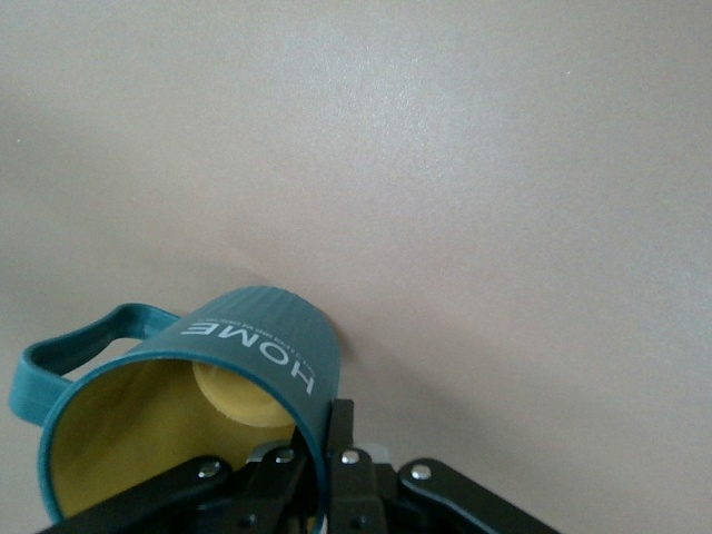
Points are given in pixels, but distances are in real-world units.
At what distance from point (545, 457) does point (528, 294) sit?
9.0 centimetres

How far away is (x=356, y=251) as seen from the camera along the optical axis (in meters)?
0.23

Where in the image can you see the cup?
[189,412]

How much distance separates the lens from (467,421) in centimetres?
23.5

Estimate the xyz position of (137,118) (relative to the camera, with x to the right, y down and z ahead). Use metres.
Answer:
(-0.125, -0.085, 0.242)

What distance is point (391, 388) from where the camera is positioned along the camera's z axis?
9.37 inches

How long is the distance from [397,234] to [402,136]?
5.2cm

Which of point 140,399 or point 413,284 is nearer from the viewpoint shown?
point 140,399

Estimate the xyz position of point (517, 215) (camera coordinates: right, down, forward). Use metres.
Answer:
(0.083, -0.028, 0.225)

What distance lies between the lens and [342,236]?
235 mm

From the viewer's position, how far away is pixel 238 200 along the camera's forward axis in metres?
0.24

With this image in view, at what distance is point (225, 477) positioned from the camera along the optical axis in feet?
0.36

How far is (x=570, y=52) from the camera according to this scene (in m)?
0.22

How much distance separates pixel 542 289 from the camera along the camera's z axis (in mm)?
226

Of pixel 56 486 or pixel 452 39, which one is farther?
pixel 452 39

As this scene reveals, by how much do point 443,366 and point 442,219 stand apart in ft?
0.26

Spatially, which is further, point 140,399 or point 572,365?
point 572,365

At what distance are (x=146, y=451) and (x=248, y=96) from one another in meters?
0.18
